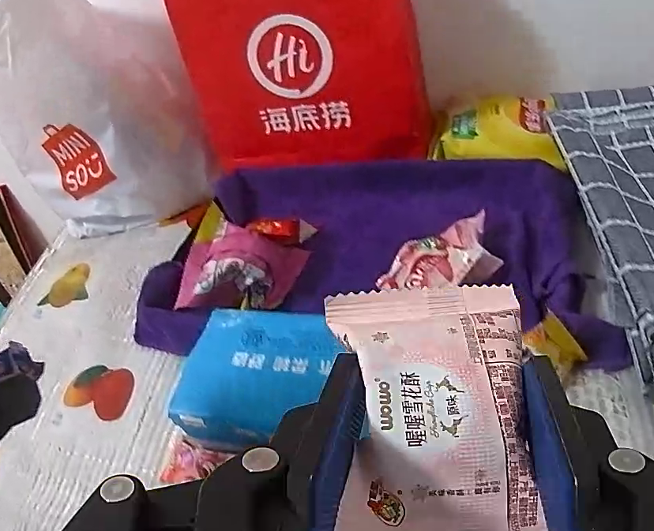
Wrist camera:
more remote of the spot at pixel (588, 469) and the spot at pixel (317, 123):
The spot at pixel (317, 123).
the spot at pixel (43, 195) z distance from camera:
55 centimeters.
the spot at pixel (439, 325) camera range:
12 centimeters.
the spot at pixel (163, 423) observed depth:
34 centimeters.
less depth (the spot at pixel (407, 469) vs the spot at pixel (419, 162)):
The spot at pixel (407, 469).
